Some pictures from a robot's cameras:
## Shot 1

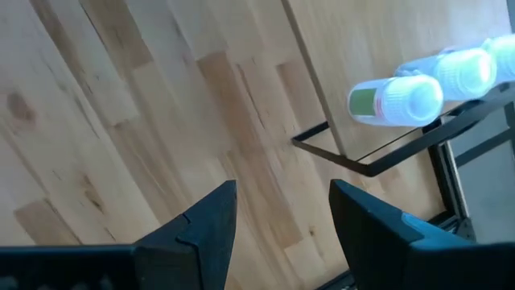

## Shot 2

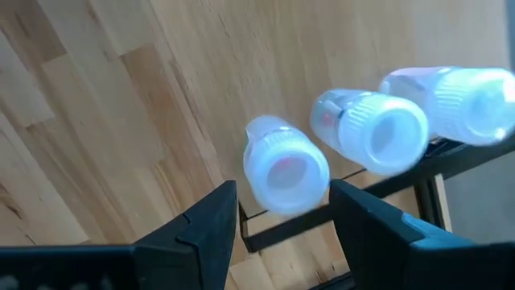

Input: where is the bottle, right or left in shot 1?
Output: right
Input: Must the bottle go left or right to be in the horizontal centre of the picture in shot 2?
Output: left
